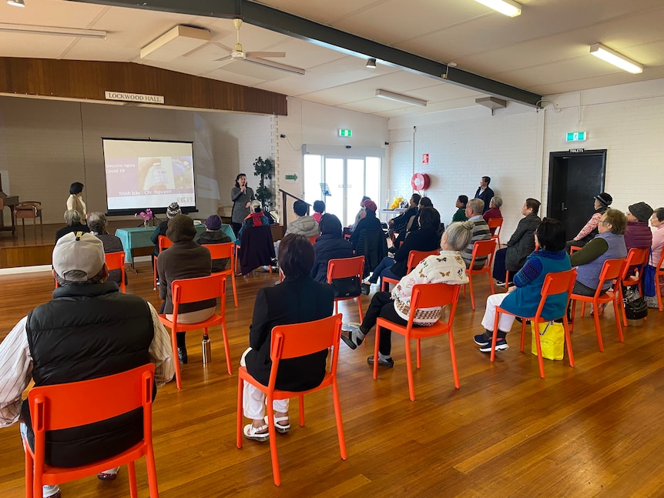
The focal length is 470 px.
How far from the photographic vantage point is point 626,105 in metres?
8.13

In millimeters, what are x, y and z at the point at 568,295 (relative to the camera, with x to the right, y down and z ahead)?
(1770, 352, 3559)

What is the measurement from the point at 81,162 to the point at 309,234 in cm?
828

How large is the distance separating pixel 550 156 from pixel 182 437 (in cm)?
881

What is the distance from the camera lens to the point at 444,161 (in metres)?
11.3

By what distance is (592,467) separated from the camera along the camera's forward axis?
7.65 ft

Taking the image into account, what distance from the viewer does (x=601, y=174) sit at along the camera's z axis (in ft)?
28.4

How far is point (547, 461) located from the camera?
238 centimetres

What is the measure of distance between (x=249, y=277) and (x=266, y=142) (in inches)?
169

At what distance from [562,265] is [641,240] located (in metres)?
1.82

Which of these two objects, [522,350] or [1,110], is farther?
[1,110]

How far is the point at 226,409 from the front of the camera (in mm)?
2941

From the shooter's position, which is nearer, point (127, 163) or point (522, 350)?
point (522, 350)

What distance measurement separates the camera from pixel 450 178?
11.1m

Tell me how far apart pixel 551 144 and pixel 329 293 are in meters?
8.29

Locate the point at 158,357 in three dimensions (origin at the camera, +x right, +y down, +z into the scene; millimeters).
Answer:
(-691, 432, 1888)

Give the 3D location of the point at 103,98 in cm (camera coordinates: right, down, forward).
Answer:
(-370, -245, 769)

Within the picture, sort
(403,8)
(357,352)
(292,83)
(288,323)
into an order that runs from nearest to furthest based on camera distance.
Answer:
(288,323) → (357,352) → (403,8) → (292,83)

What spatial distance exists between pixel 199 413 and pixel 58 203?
1006 cm

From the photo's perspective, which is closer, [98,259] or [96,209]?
[98,259]

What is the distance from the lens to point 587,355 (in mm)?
3822

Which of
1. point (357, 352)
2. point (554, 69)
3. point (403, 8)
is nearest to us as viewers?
point (357, 352)

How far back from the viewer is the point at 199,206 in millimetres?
11930
